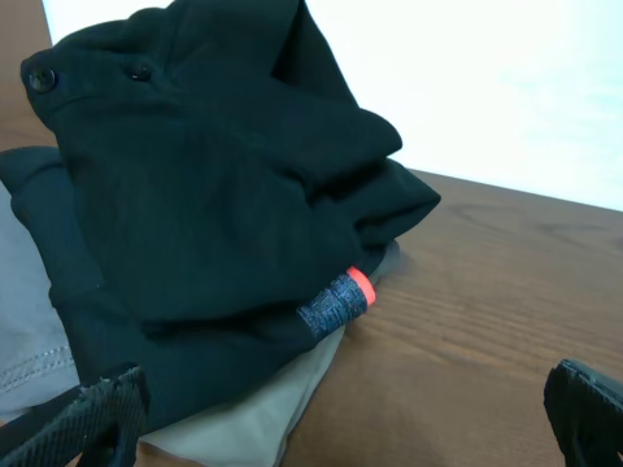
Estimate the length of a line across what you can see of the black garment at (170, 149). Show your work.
Actual size: about 18.9 cm
Endpoints: (91, 29), (302, 351)
Size in pixels = sqrt((302 - 91)^2 + (351 - 29)^2) = 385 px
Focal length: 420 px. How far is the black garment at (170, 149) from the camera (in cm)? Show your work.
Depth = focal length * actual size / size in pixels = 420 * 18.9 / 385 = 20.6 cm
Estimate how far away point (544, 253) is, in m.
0.465
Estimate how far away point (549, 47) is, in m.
0.504
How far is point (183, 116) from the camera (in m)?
0.196
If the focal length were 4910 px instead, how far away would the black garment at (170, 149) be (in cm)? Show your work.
Depth = focal length * actual size / size in pixels = 4910 * 18.9 / 385 = 241.0 cm
